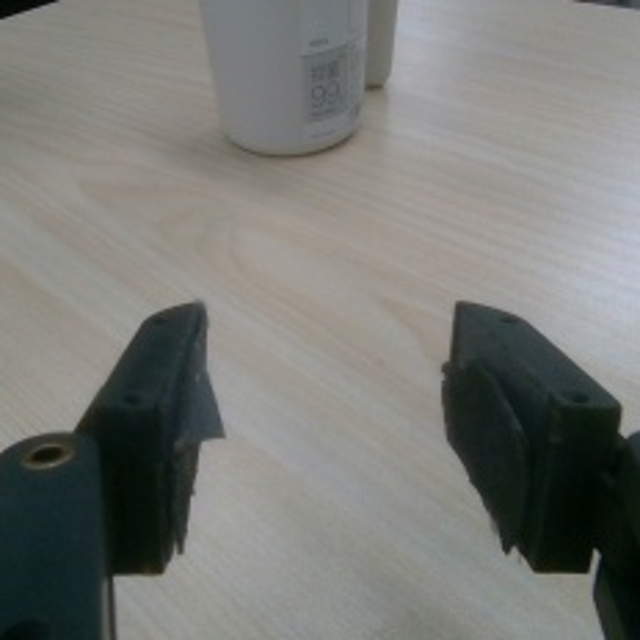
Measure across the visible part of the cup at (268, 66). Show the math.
Actual span ≈ 6.5 cm
Edges: (211, 66), (362, 66)
Span in pixels = 362 - 211 = 151 px
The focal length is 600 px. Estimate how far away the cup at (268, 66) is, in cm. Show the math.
Depth = focal length × actual span / span in pixels = 600 × 6.5 / 151 = 25.8 cm
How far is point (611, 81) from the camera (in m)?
0.314
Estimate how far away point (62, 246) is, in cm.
24.0
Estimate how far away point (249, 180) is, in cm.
26.5
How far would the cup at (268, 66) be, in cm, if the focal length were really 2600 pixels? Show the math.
Depth = focal length × actual span / span in pixels = 2600 × 6.5 / 151 = 111.9 cm
